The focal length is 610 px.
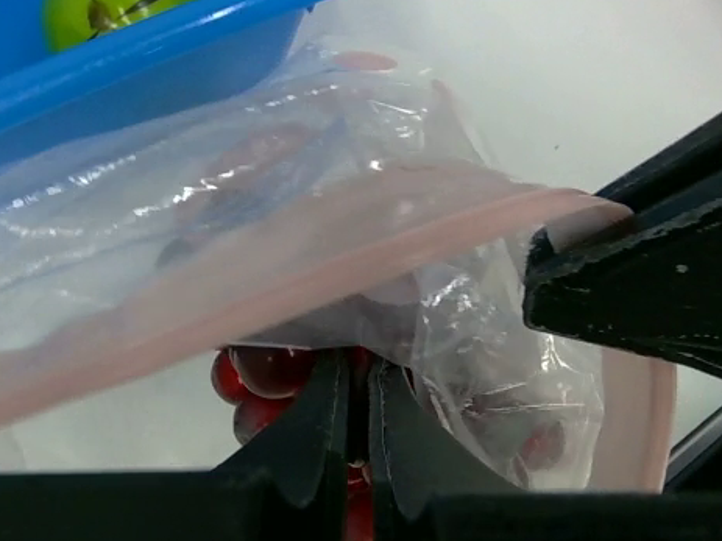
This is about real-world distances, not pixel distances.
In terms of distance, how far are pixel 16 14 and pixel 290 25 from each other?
171mm

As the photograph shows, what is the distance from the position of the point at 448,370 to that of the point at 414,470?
0.196 feet

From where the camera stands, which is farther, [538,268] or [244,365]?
[244,365]

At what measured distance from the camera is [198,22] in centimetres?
23.8

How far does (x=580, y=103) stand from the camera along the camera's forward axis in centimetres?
42.2

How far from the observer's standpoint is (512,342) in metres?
0.140

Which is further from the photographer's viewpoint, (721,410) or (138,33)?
(721,410)

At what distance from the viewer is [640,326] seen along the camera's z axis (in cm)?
9.8

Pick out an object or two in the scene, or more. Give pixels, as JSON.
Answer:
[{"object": "bag", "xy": [223, 243]}]

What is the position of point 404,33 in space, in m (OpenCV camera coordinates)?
(0.029, -0.157, 0.407)

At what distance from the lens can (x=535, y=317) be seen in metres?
0.107

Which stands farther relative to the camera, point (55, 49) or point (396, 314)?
point (55, 49)

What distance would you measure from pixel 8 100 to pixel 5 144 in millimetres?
45

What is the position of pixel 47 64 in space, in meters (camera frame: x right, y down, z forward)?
(-0.113, -0.074, 0.220)

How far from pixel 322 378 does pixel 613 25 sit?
16.86 inches

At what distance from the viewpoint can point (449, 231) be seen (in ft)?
0.338

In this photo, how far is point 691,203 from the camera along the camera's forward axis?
8.8 centimetres

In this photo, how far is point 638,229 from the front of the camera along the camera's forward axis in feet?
0.302
